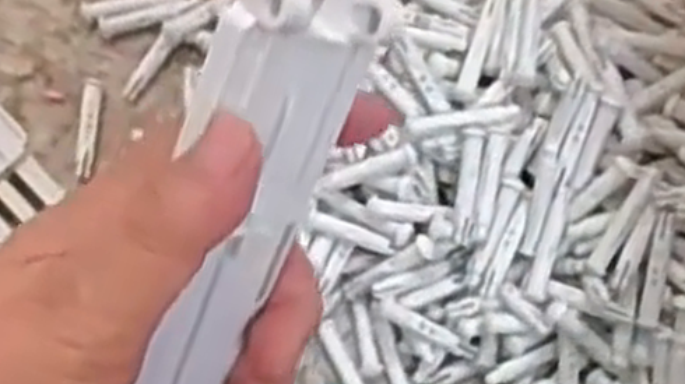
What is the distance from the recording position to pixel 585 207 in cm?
35.8

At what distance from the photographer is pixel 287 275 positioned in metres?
0.29

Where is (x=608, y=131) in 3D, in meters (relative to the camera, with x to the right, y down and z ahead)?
(0.089, -0.020, 0.354)

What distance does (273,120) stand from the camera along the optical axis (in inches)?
9.82

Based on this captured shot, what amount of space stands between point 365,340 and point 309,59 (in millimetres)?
154

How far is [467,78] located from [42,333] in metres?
0.19

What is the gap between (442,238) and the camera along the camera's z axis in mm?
363

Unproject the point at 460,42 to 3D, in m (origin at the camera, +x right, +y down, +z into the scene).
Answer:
(0.042, -0.052, 0.376)

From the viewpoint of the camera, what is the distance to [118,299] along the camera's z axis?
231 mm

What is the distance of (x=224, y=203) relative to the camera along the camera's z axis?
0.23m

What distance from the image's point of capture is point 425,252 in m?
0.36

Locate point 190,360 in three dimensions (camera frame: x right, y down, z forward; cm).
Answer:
(-3.9, 4.4, 28.3)

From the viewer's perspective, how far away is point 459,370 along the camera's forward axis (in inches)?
14.54

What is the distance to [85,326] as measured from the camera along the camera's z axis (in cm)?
23.0
